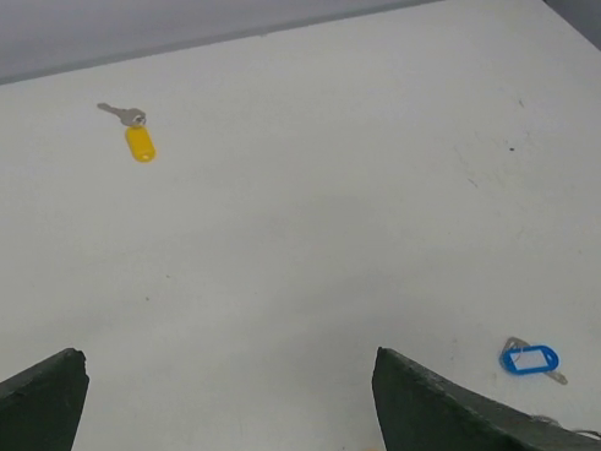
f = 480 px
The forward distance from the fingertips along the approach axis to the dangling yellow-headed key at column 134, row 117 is 0.383 m.
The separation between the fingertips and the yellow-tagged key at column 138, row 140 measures 0.391 m.
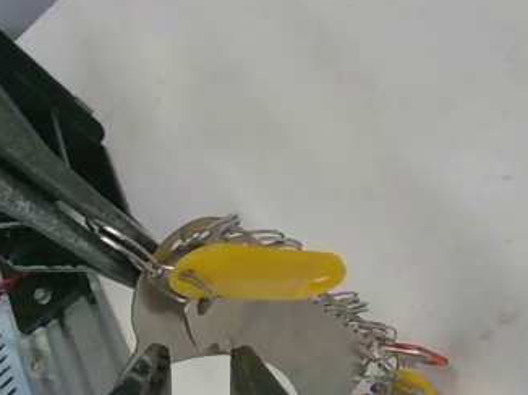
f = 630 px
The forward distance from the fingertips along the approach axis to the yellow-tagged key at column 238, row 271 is 0.017 m.
